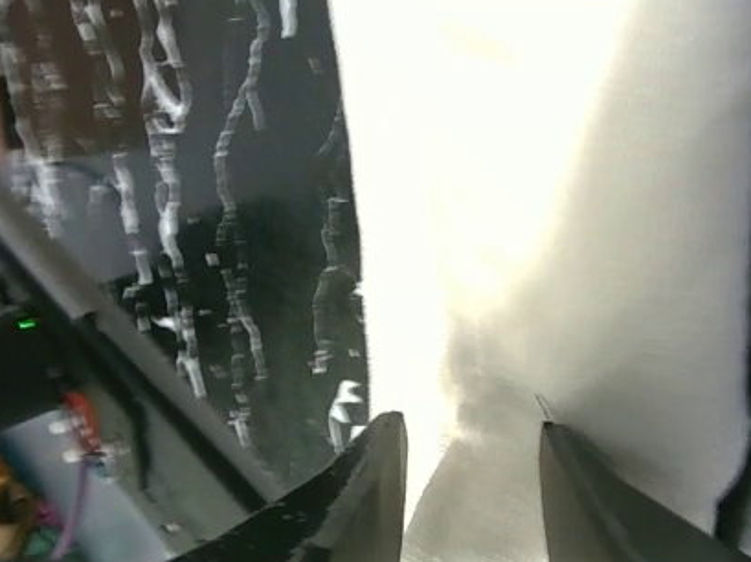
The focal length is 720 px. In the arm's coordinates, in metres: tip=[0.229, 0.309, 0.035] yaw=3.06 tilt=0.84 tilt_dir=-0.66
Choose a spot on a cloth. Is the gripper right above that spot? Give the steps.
Cloth: pixel (549, 50)
Where the gripper would land: (507, 410)
Offset right in the image ≈ 0.006 m
Offset up in the image ≈ 0.074 m
Image right, in the arm's axes = (cos(yaw), sin(yaw)) = (cos(3.06), sin(3.06)) = (-0.997, 0.082)
Image up, in the arm's axes = (-sin(yaw), cos(yaw)) = (-0.082, -0.997)
Move = offset right × image right + offset up × image up = 0.006 × (-0.997, 0.082) + 0.074 × (-0.082, -0.997) = (-0.012, -0.073) m
Goal = tip + move = (0.229, 0.309) + (-0.012, -0.073) = (0.217, 0.236) m
Length of the move = √((-0.012)² + (-0.073)²) = 0.074 m
Lined up (within 0.02 m)? 0.074 ≥ 0.02, so no
